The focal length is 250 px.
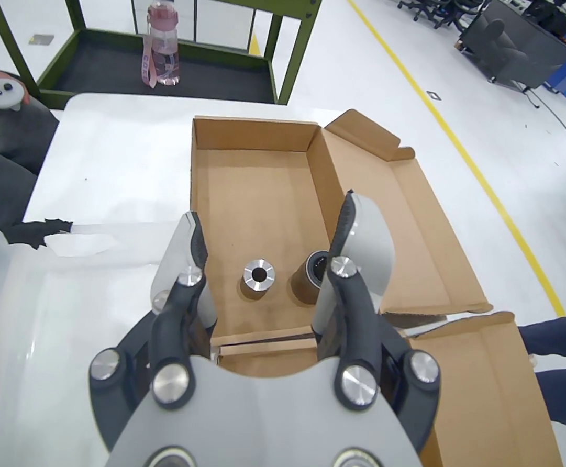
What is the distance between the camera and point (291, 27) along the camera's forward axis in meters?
1.965

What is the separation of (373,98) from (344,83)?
237 mm

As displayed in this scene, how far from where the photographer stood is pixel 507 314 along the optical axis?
1.203 feet

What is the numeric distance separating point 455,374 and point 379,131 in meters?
0.394

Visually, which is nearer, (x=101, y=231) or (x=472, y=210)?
(x=101, y=231)

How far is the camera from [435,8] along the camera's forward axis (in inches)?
108.79

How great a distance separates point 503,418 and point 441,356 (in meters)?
0.162

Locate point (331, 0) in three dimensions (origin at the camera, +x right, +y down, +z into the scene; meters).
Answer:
(0.546, -2.601, 2.490)

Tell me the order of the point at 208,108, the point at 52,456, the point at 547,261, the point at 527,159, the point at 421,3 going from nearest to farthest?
1. the point at 52,456
2. the point at 208,108
3. the point at 547,261
4. the point at 527,159
5. the point at 421,3

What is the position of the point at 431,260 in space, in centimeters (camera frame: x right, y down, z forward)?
(25.9, 4.9, 44.0)

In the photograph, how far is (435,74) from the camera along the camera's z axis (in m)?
2.162

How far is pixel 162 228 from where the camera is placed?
0.256 meters

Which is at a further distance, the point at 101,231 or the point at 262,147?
the point at 262,147

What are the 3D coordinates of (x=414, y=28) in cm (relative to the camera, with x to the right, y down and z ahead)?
(155.2, -240.2, 264.6)

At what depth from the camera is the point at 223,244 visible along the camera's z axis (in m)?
0.360

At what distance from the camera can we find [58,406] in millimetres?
249

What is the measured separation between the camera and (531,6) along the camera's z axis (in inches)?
75.00

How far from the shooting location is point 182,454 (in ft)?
0.162

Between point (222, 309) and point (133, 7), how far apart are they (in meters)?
1.977

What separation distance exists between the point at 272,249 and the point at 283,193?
101 mm

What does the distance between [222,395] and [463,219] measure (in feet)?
5.519

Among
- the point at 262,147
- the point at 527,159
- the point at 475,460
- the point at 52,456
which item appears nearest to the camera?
the point at 52,456

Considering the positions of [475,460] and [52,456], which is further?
[475,460]
